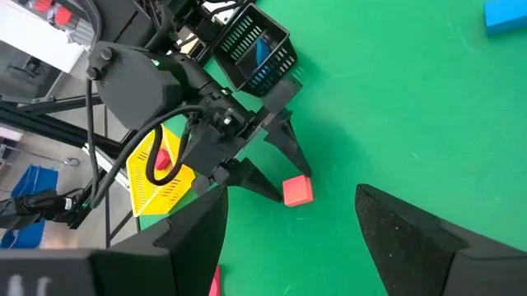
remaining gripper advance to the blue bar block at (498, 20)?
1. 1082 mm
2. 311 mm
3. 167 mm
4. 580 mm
3
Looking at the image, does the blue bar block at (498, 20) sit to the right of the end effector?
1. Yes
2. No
1
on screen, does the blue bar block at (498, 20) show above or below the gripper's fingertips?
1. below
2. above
2
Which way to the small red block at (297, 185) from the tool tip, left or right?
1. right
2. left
1
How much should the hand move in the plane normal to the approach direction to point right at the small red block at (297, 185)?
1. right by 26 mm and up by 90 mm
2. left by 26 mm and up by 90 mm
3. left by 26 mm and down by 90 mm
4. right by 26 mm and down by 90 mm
4
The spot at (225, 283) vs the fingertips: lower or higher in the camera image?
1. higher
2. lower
2
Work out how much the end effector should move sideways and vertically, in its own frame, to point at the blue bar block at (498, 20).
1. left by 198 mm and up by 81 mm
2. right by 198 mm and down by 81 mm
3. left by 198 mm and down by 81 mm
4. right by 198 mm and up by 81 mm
4
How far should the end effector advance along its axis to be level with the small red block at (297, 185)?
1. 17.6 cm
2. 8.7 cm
1
